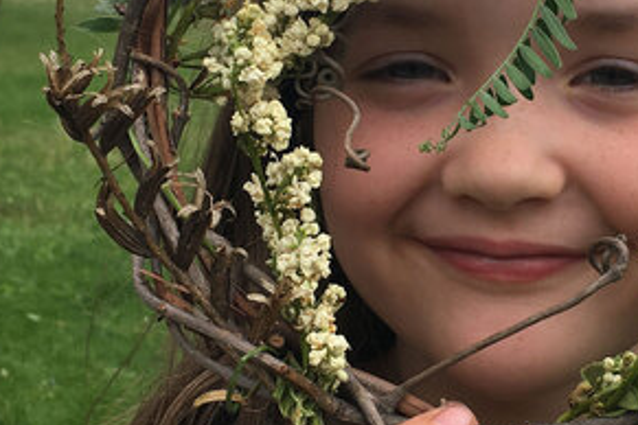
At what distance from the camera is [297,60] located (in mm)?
1310

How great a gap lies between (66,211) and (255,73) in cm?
832

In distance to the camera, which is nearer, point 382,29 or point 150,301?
point 150,301

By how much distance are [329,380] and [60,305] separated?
6.00m

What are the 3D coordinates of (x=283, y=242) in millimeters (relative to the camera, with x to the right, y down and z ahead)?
(-29, 25, 1034)

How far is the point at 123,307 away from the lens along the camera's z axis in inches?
269

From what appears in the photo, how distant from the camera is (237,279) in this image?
1.06 metres

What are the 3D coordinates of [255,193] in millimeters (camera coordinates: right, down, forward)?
(-53, -16, 1058)

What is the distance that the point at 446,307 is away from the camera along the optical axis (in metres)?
1.41

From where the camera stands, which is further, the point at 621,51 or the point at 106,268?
the point at 106,268

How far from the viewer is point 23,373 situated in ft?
19.3

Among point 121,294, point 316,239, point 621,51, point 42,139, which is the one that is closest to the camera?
point 316,239

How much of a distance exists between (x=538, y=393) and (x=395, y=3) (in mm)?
489

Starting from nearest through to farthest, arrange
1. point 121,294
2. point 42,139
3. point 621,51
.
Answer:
point 621,51, point 121,294, point 42,139

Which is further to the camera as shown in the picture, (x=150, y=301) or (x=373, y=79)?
(x=373, y=79)

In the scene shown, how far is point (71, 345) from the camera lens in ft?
20.5

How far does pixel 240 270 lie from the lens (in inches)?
41.4

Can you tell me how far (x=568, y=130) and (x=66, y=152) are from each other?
35.0ft

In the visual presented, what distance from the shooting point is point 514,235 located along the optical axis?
52.4 inches

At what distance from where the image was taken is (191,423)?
178 centimetres

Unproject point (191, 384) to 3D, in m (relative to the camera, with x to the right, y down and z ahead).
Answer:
(-0.17, 0.24, 1.74)

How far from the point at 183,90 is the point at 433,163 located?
32 centimetres
